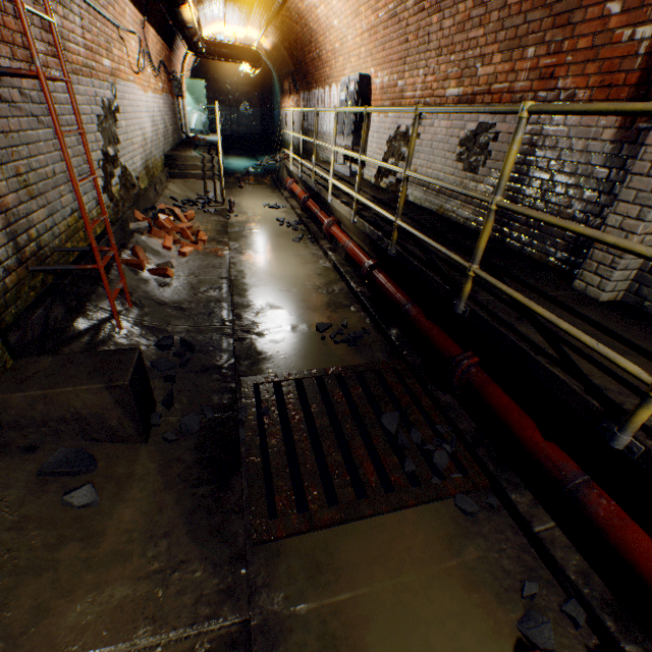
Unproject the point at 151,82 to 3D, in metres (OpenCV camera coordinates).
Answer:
(-3.98, -5.55, 7.42)

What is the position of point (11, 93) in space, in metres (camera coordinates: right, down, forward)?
(-2.36, -1.75, 2.45)

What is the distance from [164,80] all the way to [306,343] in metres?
9.99

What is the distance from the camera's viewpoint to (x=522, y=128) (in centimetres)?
187

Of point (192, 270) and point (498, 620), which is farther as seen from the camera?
point (192, 270)

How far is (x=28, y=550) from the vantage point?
1500 mm

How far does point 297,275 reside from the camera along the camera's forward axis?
5070 millimetres

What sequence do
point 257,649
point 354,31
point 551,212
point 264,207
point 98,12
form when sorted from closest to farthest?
point 257,649, point 551,212, point 98,12, point 354,31, point 264,207

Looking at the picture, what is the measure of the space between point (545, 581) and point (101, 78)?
266 inches

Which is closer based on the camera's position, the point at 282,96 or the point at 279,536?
the point at 279,536

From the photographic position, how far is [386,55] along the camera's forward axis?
5895 millimetres

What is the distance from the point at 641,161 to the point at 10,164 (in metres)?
4.54

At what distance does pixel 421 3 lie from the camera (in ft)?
15.0

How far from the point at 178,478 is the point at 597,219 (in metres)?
3.84

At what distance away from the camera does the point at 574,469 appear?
5.97ft

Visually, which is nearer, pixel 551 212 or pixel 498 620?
pixel 498 620

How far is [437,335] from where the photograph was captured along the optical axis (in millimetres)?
2922

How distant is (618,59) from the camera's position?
2545 millimetres

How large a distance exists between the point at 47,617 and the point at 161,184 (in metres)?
7.79

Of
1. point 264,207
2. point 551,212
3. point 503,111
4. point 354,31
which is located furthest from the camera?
point 264,207

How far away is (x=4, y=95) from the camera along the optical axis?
2.37 m

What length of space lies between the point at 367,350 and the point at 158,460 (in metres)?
2.18

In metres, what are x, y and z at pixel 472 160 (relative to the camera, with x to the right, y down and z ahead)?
(1.85, -2.09, 4.12)
